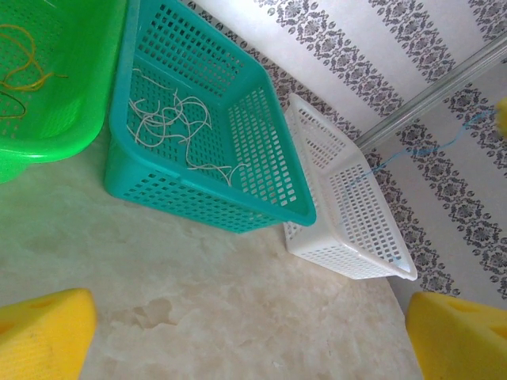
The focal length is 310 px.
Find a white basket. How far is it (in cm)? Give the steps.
Location: (367, 241)
Endpoints: (285, 113), (360, 278)
Size in the image = √((360 − 285)² + (278 − 113)²) = 181 px
Physical size ≈ 32.6 cm
Distance = focal length × physical size / size in the image = 310 × 32.6 / 181 = 55.8 cm
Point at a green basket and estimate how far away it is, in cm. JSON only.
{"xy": [76, 33], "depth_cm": 40.1}
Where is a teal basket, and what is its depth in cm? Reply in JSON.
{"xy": [175, 47], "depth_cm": 50.2}
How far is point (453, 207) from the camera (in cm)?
71.7
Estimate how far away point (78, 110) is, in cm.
24.4
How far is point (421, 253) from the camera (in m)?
0.741
